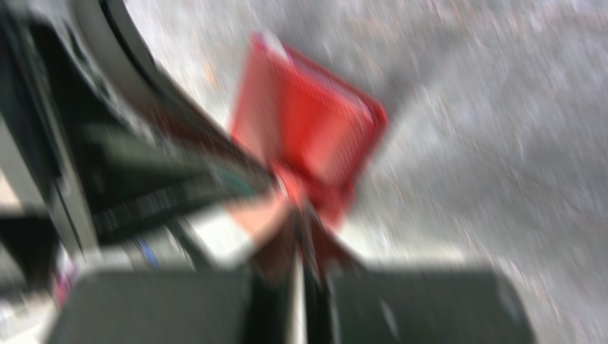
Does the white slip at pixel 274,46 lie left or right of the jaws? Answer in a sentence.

To line up with the white slip at pixel 274,46, the gripper must shift left.

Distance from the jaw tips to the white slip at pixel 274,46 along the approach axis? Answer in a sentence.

The white slip at pixel 274,46 lies ahead of the gripper tips, along the gripper axis, by 5.6 cm.

